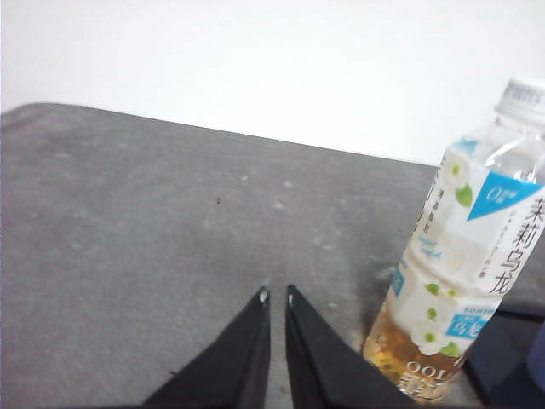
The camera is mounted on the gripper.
Give the depth of the pale jasmine oolong bottle seen at [465, 255] relative to the camera.
(A) 10.3 centimeters (B) 21.2 centimeters
Answer: B
I'd like to know which is nearer the camera: the spot at [297, 360] or the spot at [212, 275].
(A) the spot at [212, 275] (B) the spot at [297, 360]
Answer: B
Quick one: depth of the spot at [396, 20]?
(A) 33.1 centimeters (B) 61.0 centimeters
Answer: B
From this vantage point, how far off is the spot at [150, 210]?
(A) 73.4 centimeters (B) 24.3 centimeters (C) 42.2 centimeters
Answer: C
Of the spot at [85, 150] and the spot at [471, 149], which one is farther from the camera?
(A) the spot at [85, 150] (B) the spot at [471, 149]
Answer: A
Looking at this photo, what's the depth of the spot at [515, 14]?
(A) 60.8 centimeters (B) 114.3 centimeters
Answer: A
How distant is the spot at [85, 150] from the pale jasmine oolong bottle seen at [465, 255]?
(A) 202.2 centimeters (B) 49.1 centimeters (C) 99.7 centimeters (D) 410.4 centimeters
Answer: B
Estimate how far the spot at [396, 20] lies from the spot at [515, 14] in the physical scene.
(A) 34.6 centimeters (B) 63.4 centimeters (C) 18.9 centimeters
Answer: C
